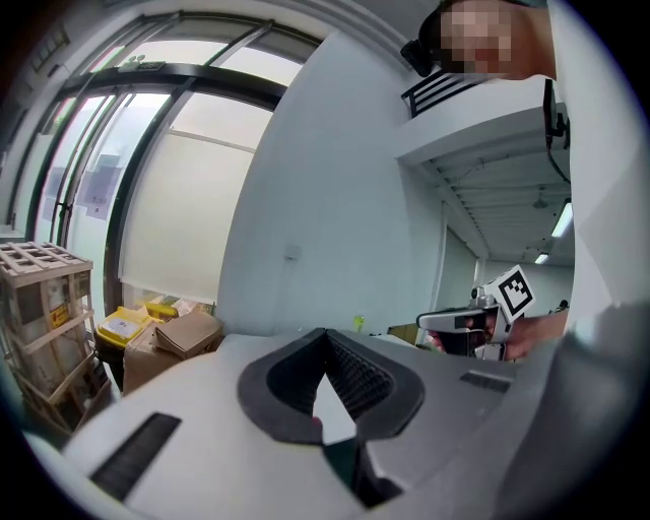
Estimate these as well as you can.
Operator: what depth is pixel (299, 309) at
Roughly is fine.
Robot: 92 centimetres.
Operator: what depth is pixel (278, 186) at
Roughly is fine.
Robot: 82 centimetres.
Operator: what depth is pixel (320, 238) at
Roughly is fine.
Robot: 96 centimetres.
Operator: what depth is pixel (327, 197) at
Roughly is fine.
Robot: 97 centimetres.
